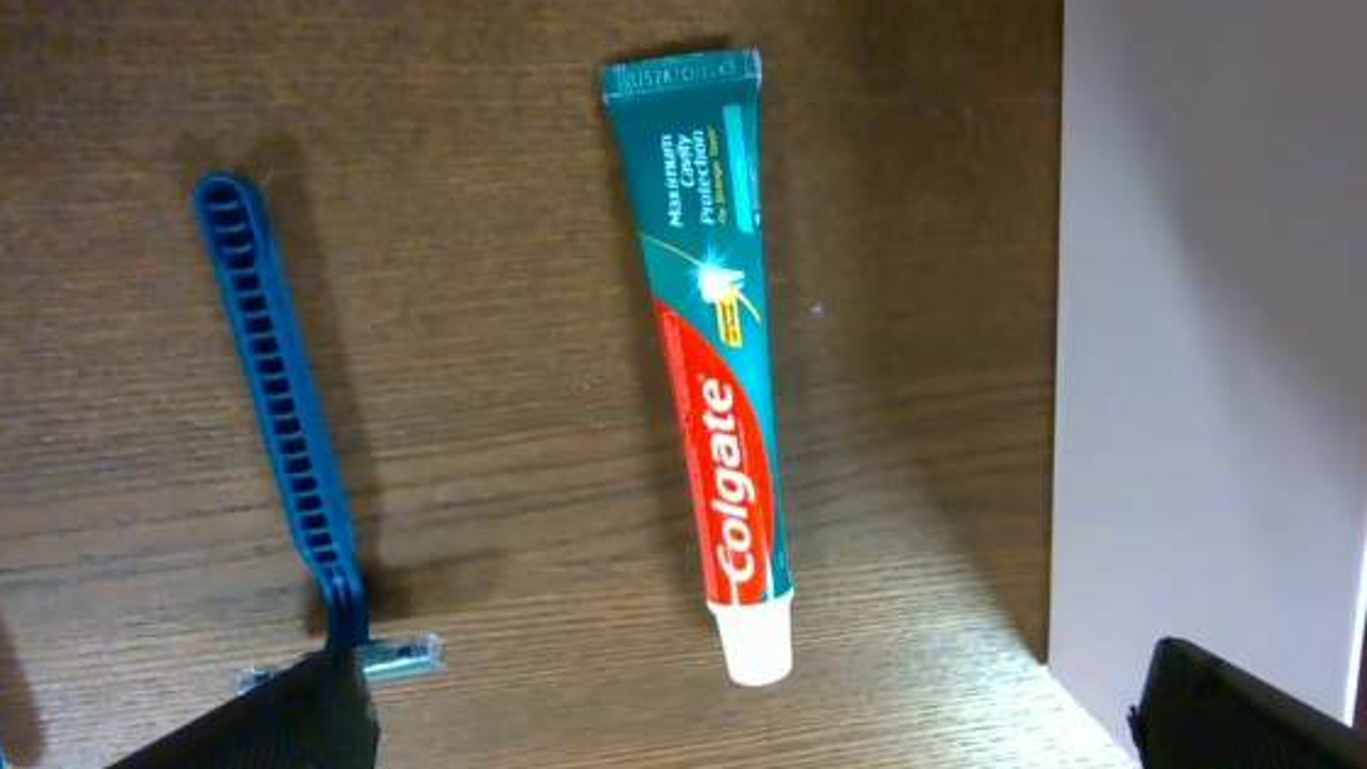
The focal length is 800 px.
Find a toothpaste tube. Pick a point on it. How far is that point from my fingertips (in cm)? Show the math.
Where the fingertips would meet: pixel (757, 687), depth ≈ 9.5 cm
Toothpaste tube: pixel (677, 98), depth ≈ 17.0 cm
Forward = object depth - fingertip depth = 17.0 - 9.5 = 7.5 cm
Right of the fingertips ≈ -1.8 cm
Down from the fingertips ≈ -10.0 cm
Total distance = √(forward² + right² + down²) = √(7.5² + (-1.8)² + (-10.0)²) = 12.6 cm
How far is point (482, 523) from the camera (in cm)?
19.0
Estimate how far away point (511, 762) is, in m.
0.20
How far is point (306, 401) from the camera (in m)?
0.17
